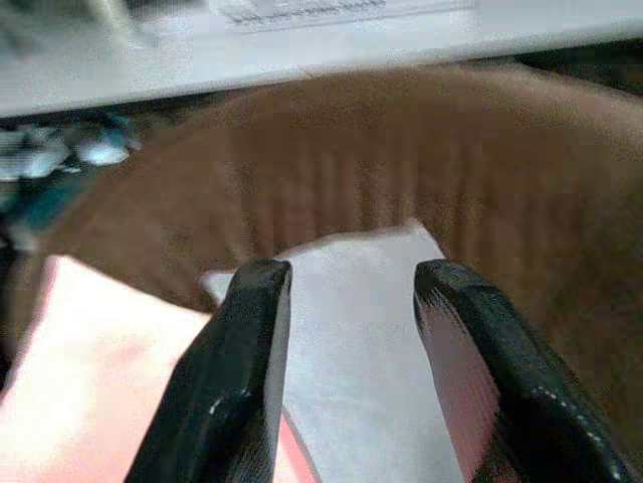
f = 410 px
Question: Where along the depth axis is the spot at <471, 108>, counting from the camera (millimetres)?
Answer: Somewhere near 456 mm.

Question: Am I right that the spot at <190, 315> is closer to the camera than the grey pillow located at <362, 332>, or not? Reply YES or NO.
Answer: NO

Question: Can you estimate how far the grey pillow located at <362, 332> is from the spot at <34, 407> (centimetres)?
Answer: 31.7 cm

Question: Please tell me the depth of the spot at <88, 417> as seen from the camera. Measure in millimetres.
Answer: Maybe 366 mm.

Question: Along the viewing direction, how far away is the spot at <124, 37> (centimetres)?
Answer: Roughly 97.5 cm.

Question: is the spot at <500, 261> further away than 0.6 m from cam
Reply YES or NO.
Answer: NO

